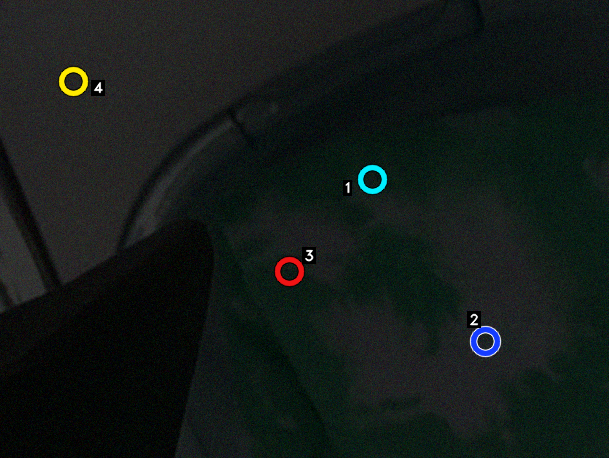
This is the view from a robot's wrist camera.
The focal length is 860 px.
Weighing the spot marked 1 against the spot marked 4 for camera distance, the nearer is the spot marked 1.
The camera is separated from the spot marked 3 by 33 centimeters.
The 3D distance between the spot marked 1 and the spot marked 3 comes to 5 centimeters.
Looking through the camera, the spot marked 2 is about 34 centimeters away.
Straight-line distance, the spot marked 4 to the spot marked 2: 21 centimeters.
